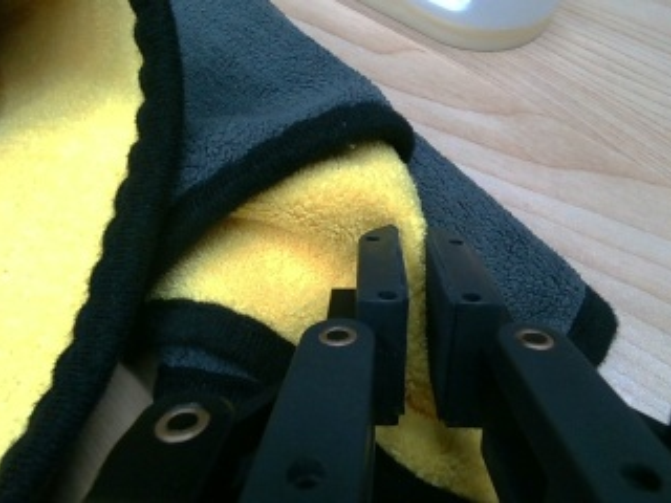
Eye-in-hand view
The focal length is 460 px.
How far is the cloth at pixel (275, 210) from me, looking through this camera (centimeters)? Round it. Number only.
10
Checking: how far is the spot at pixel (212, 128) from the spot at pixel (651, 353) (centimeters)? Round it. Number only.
13
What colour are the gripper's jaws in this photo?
The gripper's jaws are black.
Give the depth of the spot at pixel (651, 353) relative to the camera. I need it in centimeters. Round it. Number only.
12
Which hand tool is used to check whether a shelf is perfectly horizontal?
A spirit level
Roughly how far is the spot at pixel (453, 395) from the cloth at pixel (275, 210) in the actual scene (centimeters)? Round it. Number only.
5
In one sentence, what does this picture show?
It shows a gripper's jaws over a folded yellow and grey cloth on a light wood-grain surface.
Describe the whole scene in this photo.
A fluffy cloth, yellow on one side and dark grey on the other with black edging, lies folded on a light wood-grain surface. The dark jaws of a gripper reach in from the bottom over the cloth. Part of a smooth, pale, rounded object is visible at the top.
